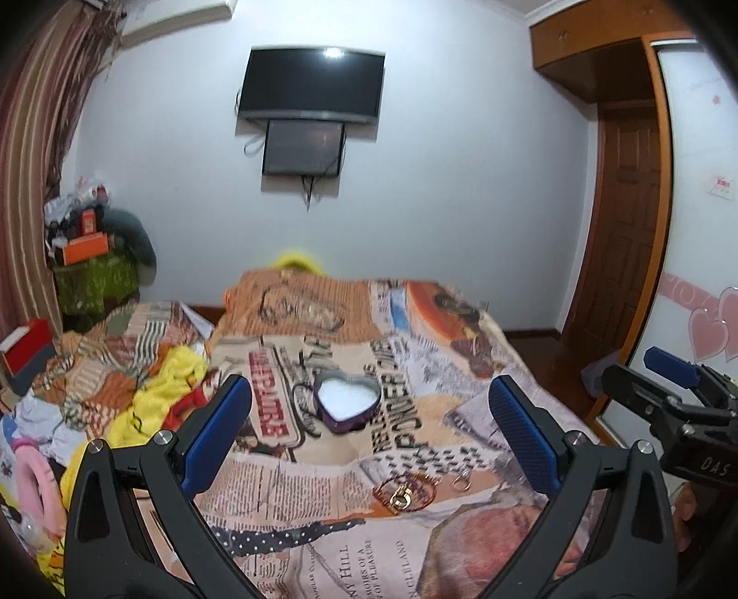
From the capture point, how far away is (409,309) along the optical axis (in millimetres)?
876

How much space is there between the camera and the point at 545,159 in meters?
1.535

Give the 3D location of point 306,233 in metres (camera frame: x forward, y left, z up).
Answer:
(1.488, 0.344, 0.345)

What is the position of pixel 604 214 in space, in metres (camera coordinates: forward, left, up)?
(1.502, -1.749, 0.611)

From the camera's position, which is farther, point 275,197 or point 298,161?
point 275,197

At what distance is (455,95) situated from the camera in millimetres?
1316

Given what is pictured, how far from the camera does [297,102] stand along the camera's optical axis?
1160 mm

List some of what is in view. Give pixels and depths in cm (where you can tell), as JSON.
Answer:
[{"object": "TV", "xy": [311, 85], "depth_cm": 113.6}, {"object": "purple heart-shaped box", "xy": [346, 406], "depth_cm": 38.7}, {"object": "bed", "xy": [322, 460], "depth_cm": 30.9}, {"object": "wooden door", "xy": [618, 221]}]

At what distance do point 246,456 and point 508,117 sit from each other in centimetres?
204.7

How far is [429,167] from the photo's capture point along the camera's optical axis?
1463mm

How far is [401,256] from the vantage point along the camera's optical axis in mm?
1628

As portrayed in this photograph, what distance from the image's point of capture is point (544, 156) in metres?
1.525

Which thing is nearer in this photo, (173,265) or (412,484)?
(412,484)

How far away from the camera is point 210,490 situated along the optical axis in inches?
8.63

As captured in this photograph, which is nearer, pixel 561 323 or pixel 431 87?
pixel 431 87

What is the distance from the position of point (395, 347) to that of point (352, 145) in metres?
1.203

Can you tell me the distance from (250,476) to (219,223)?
4.768 ft

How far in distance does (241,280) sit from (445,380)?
2.058 ft
